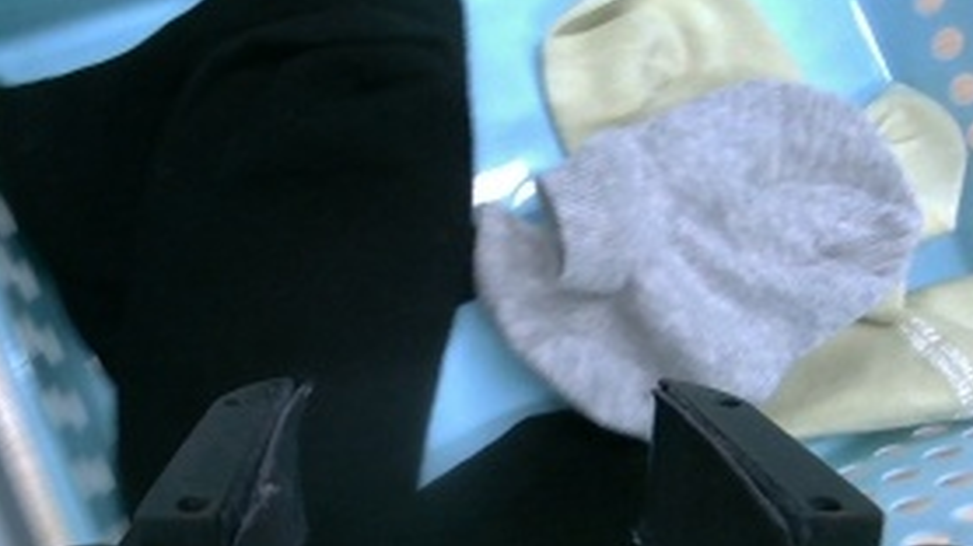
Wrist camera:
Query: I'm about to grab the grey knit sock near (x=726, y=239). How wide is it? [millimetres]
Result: 77 millimetres
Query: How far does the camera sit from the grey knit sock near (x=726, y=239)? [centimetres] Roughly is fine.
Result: 20 centimetres
